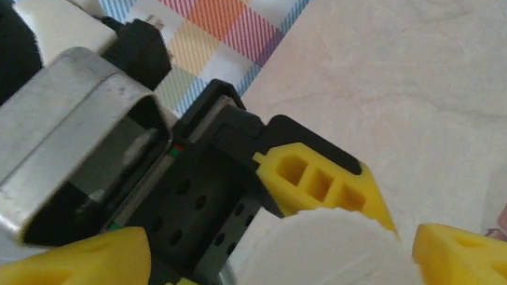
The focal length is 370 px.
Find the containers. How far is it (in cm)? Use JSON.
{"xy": [334, 278], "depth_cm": 7.6}
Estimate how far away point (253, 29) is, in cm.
75.1
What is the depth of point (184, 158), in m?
0.138
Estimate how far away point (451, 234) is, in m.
0.081
